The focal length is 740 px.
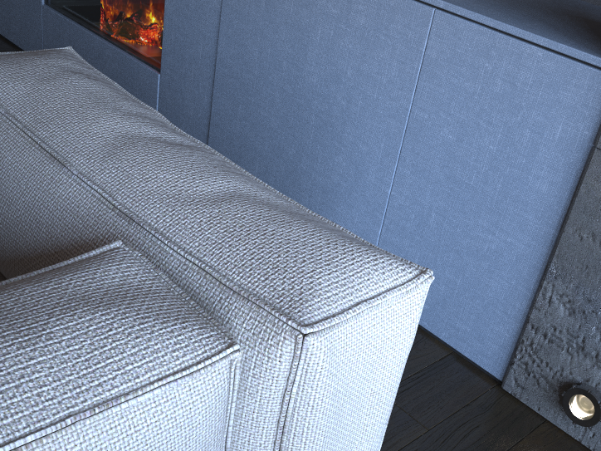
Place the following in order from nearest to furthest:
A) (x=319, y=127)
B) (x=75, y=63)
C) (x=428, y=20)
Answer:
(x=75, y=63) < (x=428, y=20) < (x=319, y=127)

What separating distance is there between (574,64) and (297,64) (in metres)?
0.85

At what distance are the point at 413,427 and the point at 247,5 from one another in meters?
1.32

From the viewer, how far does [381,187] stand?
6.56 feet

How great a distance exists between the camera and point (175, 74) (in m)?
2.60

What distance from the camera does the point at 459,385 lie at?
1829 millimetres

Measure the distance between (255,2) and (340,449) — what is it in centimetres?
154

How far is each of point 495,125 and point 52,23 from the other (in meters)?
2.18

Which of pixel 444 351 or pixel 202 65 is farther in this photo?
pixel 202 65

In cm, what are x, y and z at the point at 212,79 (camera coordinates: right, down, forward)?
(-29, -48, 245)

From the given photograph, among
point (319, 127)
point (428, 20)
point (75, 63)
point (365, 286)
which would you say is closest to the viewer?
point (365, 286)

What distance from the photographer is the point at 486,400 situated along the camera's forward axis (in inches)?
70.6

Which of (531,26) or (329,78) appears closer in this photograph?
(531,26)

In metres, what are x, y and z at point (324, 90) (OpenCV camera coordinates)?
(0.07, -0.38, 2.08)

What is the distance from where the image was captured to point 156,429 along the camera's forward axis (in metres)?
0.76

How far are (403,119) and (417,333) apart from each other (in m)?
0.58

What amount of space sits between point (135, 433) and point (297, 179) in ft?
5.08

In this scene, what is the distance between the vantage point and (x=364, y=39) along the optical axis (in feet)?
6.32

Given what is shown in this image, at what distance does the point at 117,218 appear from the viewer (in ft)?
3.52

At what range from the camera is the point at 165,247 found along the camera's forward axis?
3.29ft

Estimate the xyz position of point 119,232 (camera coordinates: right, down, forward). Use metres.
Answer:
(-0.26, 0.01, 1.06)

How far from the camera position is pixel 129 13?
2749 mm
